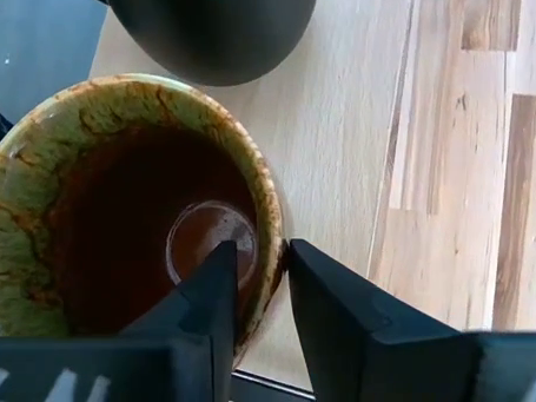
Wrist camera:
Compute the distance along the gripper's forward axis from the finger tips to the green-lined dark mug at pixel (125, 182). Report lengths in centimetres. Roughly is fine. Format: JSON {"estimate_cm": 5}
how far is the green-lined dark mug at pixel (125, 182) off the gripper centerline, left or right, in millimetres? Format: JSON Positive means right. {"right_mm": -54}
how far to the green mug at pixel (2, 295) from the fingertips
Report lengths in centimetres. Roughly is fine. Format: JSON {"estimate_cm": 9}
